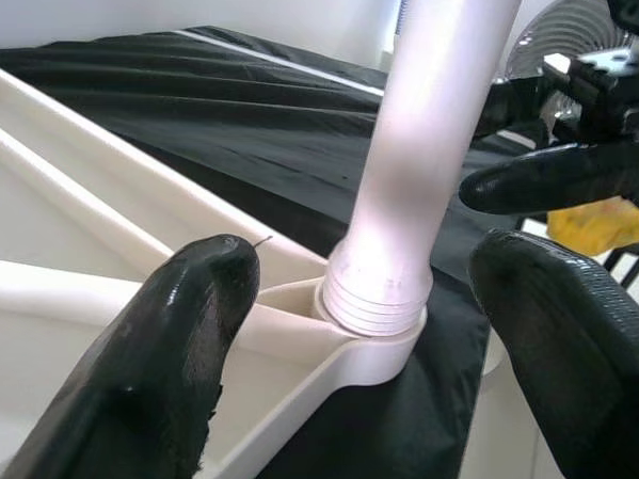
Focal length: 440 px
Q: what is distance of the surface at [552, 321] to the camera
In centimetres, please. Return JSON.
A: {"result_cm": 7.2}
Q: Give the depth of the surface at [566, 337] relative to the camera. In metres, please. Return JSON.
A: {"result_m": 0.068}
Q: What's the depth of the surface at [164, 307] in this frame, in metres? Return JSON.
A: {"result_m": 0.067}
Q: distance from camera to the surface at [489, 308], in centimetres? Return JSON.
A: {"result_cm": 9.4}
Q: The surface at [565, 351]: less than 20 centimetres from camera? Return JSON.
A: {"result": true}
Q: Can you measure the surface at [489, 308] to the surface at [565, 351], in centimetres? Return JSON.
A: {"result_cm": 2.6}
